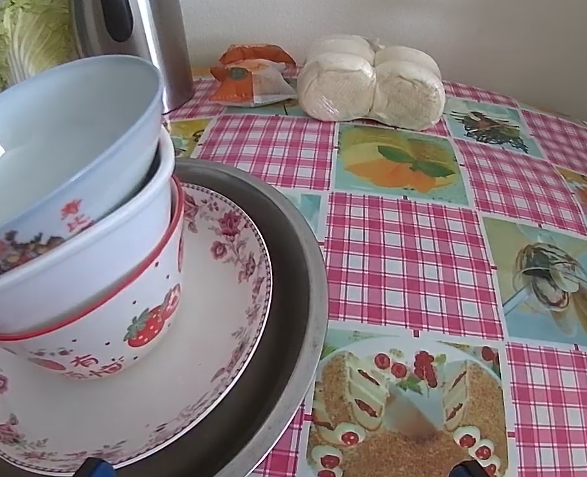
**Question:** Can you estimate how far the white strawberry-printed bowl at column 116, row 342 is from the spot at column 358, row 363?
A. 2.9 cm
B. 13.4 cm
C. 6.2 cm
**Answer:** B

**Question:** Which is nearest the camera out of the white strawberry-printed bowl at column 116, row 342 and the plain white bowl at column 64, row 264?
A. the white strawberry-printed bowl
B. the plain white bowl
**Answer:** B

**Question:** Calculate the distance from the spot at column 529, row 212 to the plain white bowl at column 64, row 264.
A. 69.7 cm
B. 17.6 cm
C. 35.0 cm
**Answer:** C

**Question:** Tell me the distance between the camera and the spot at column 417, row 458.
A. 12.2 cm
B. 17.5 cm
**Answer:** B

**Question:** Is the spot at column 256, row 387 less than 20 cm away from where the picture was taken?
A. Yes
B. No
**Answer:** A

